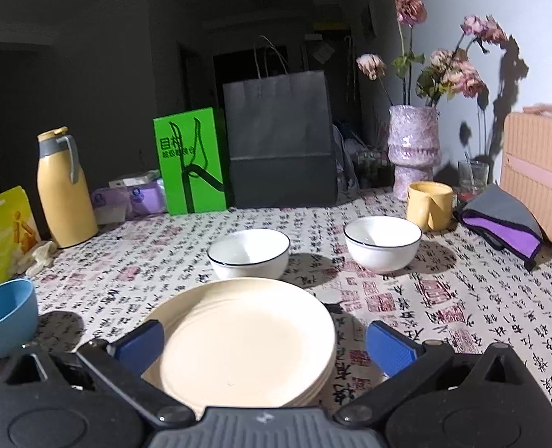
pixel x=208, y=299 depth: 36.0cm
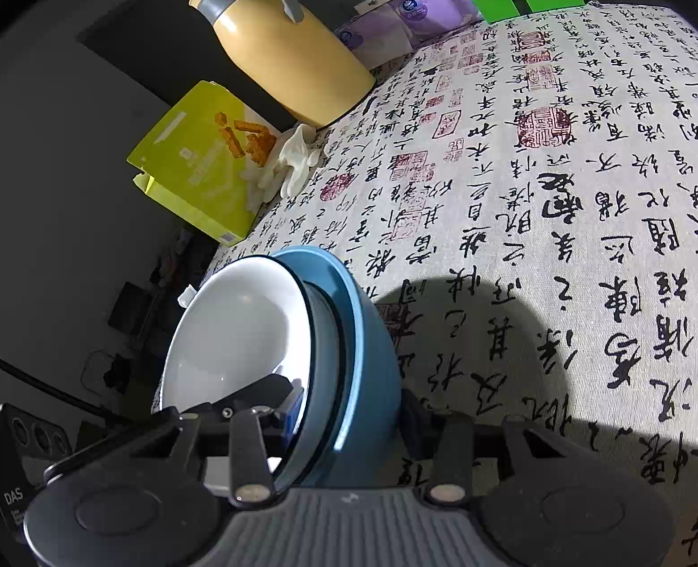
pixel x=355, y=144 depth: 37.4cm
